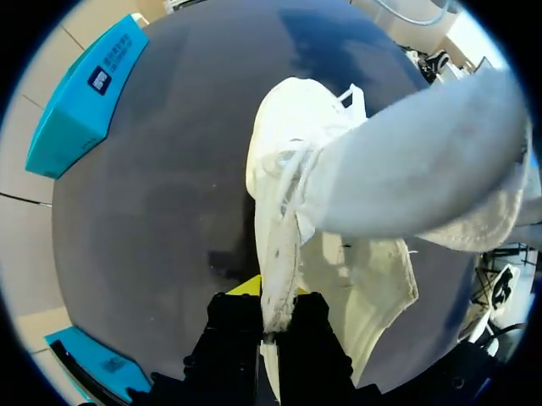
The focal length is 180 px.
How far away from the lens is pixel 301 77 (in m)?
0.195

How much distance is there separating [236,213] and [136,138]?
7.73 inches

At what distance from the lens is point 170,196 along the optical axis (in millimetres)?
183

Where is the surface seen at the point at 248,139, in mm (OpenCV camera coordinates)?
(-23, -74, 186)

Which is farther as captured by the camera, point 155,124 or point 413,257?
point 155,124

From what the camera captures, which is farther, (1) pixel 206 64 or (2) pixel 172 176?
(1) pixel 206 64

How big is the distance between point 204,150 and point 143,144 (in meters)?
0.105

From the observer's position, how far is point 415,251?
0.535 feet

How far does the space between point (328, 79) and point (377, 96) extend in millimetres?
77

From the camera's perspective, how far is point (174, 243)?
0.177m

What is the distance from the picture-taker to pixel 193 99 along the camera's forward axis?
0.198 meters

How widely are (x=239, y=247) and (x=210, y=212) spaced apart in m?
0.047

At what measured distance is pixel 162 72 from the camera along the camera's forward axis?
21.3 cm

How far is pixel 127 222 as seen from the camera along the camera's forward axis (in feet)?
0.598

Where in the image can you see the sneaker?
(288,152)

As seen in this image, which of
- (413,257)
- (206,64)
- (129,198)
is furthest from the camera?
(206,64)

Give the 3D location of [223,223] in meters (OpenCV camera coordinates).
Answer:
(-0.047, 0.017, 0.177)

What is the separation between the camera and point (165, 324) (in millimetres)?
165
